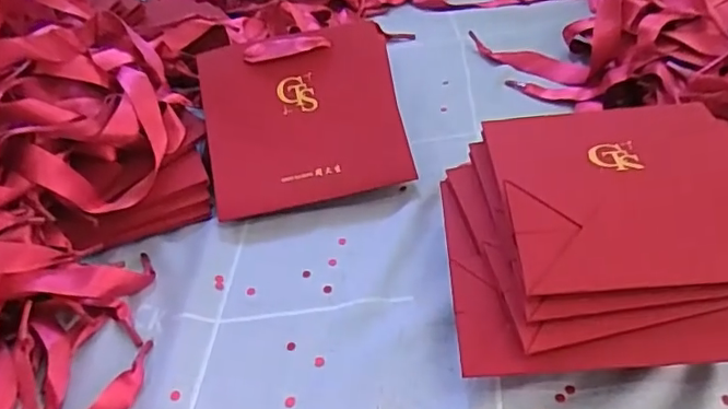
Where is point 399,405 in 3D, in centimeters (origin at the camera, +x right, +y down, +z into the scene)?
(1.8, 10.4, 31.9)

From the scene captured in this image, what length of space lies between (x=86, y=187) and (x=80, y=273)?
6.2cm

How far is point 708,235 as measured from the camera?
1.011ft

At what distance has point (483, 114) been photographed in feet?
1.68

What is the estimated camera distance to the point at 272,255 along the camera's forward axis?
0.41m

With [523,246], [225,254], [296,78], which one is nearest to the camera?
[523,246]

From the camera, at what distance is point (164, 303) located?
389 millimetres

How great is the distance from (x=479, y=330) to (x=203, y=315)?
0.554ft

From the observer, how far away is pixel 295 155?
444mm

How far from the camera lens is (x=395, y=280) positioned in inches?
15.10

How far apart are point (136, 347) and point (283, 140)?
174 millimetres

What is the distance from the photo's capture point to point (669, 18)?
17.95 inches

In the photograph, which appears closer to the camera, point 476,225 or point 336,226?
point 476,225

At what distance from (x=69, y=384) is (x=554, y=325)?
268 millimetres

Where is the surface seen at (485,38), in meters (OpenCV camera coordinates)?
(0.118, -0.160, 0.595)

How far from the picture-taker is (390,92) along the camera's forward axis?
1.566 feet

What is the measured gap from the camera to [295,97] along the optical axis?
0.46 m

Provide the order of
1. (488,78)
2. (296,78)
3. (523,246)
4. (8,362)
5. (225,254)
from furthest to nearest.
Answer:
(488,78) > (296,78) > (225,254) > (8,362) > (523,246)

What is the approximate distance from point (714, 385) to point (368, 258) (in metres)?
0.20

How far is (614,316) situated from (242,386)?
0.652ft

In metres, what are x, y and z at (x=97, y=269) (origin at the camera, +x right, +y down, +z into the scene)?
(-0.166, 0.041, 0.384)

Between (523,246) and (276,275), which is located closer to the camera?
(523,246)
